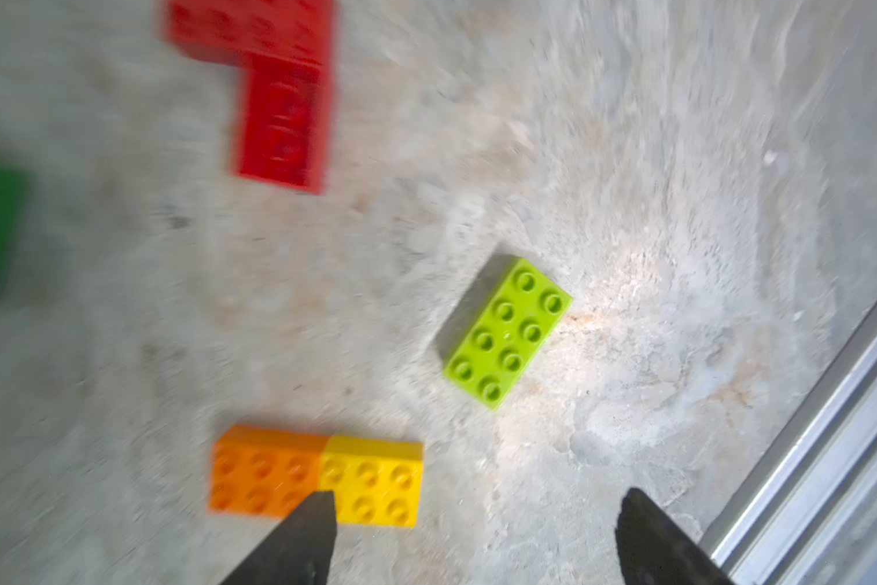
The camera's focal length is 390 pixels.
How far must you still advance to be level with the yellow brick at (371, 480) in cm? Number only.
=> 6.2
Along the approach direction, how far must the gripper still advance to reach the red lego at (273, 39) in cm? Number only.
=> 11.6
Determine the axial distance between the fingertips and the orange brick at (264, 473). (in cm) Number only.
=> 5.8
Quick check: fingertips to the lime brick at (504, 332), along the approach axis, how far in cm? Number only.
=> 9.7
vertical offset, wrist-cam image, gripper line to the red lego
(in cm) Number only. Positive means up.
=> 9.9
